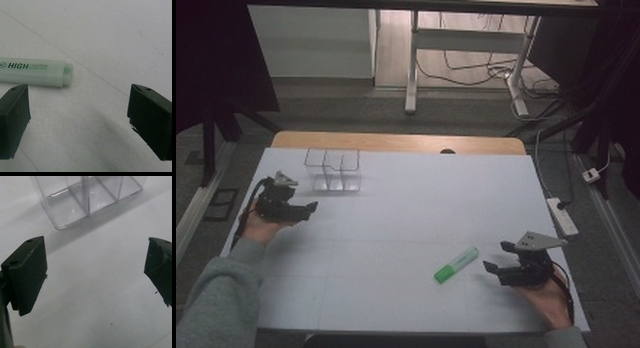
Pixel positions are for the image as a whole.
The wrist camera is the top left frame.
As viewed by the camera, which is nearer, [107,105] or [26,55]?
[107,105]

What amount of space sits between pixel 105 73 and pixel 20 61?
3.31 inches

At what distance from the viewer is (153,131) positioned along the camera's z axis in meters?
0.08

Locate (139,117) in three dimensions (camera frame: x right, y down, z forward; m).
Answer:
(0.029, 0.018, 0.090)

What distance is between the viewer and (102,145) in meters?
0.12

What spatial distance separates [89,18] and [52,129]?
156 mm

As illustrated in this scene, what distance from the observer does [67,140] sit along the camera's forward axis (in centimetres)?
12.0

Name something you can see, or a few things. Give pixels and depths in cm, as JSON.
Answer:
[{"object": "highlighter", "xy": [10, 70], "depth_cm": 13.5}]

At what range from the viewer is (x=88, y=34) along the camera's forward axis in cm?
19.4

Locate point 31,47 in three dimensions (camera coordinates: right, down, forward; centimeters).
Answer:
(-6.3, -4.4, 17.3)

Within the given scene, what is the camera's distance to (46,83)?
0.450 ft

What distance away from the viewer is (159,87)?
15.7cm

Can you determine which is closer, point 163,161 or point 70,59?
point 163,161

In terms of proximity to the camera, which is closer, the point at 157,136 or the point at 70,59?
the point at 157,136

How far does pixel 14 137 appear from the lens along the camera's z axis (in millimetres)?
70

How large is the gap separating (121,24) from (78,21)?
0.183 ft

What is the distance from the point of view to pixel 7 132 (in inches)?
2.49

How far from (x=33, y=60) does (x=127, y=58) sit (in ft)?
0.33
